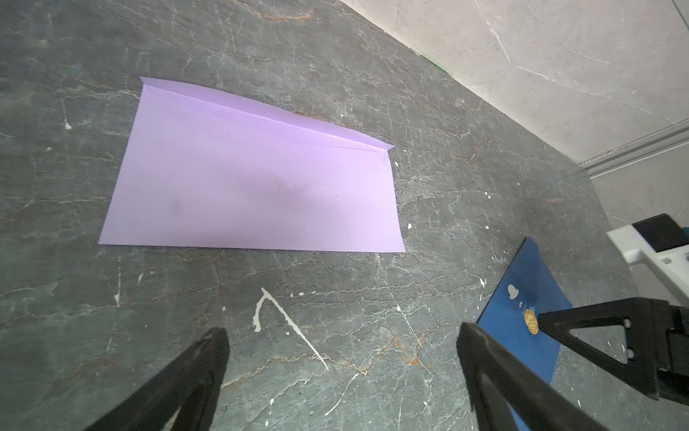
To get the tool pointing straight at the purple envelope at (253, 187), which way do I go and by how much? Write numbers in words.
Seventy millimetres to the left; sixteen millimetres up.
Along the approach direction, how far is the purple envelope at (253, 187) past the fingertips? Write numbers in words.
One hundred eleven millimetres.
